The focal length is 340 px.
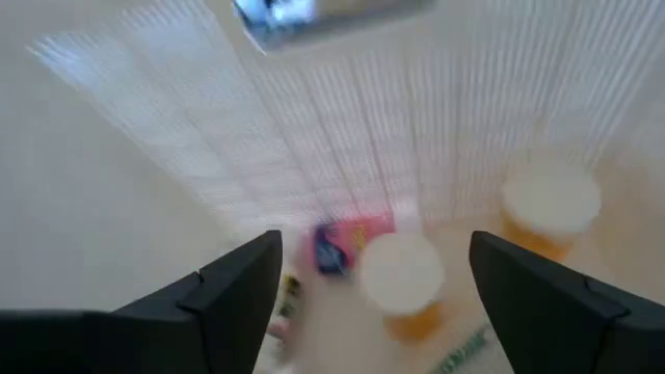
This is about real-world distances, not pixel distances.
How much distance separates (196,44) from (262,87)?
0.030 metres

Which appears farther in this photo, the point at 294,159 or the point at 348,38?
the point at 294,159

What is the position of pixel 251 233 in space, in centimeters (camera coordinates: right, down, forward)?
(-5.9, 3.1, 23.8)

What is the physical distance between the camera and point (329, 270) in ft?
0.754

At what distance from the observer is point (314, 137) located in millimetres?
169

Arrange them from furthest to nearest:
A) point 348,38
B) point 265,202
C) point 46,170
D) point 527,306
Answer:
point 265,202
point 46,170
point 348,38
point 527,306

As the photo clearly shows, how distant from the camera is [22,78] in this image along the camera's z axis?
14.1cm

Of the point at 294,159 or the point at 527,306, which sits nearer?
the point at 527,306

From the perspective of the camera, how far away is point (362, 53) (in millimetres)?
130

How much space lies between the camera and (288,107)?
15.3cm

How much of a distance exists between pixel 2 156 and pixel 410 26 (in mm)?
177

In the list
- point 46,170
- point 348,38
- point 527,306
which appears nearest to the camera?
point 527,306

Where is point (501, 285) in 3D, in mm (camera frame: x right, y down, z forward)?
(42, 24, 85)

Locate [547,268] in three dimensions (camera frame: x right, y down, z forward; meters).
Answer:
(0.048, 0.018, 0.075)

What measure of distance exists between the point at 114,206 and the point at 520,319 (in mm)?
200

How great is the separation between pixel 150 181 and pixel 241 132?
0.245 feet

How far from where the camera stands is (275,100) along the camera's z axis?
149mm

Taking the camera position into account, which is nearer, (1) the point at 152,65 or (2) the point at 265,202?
(1) the point at 152,65

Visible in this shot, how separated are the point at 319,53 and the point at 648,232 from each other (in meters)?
0.235

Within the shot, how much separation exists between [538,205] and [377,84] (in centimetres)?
11.0

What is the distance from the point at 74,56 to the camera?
13.6 centimetres

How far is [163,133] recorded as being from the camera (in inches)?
6.56

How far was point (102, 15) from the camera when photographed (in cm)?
12.2
